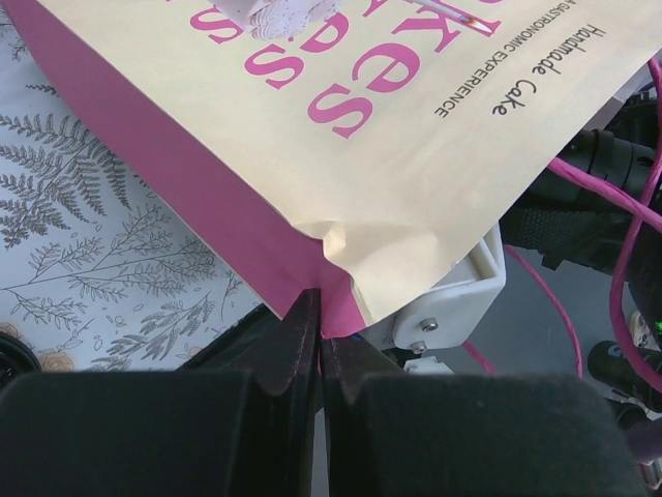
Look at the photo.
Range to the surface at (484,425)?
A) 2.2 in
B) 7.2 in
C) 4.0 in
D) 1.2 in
D)
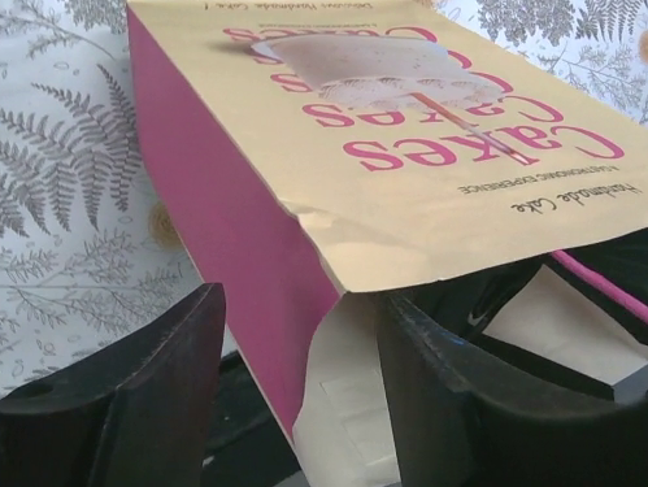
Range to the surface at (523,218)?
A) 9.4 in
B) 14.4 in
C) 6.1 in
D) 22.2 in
C)
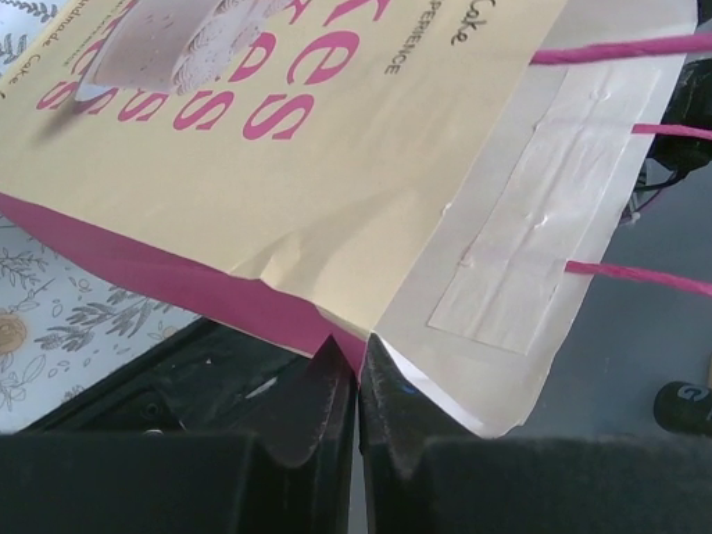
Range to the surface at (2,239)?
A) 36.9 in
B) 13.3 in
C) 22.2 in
B)
